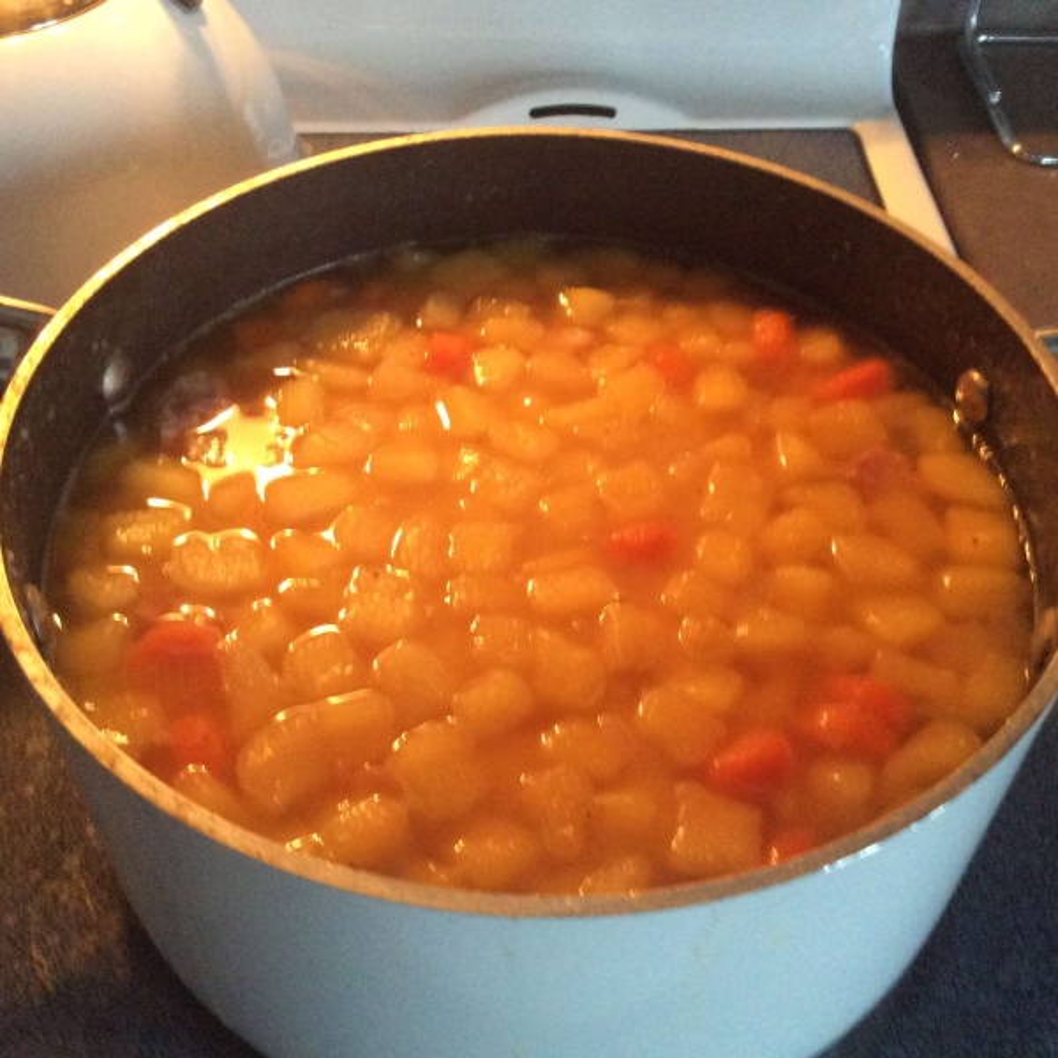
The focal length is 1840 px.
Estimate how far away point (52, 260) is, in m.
0.472
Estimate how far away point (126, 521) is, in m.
0.448
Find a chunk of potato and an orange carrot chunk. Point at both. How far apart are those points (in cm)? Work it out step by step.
Chunk of potato: at (312, 746), depth: about 39.9 cm
Orange carrot chunk: at (177, 662), depth: about 42.0 cm
Offset in the image plane: about 3.8 cm
Depth offset = 42.0 - 39.9 = 2.1 cm
Straight-line distance = sqrt(offset in the image plane^2 + depth offset^2) = sqrt(3.8^2 + 2.1^2) = 4.3 cm
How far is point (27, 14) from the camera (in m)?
0.456
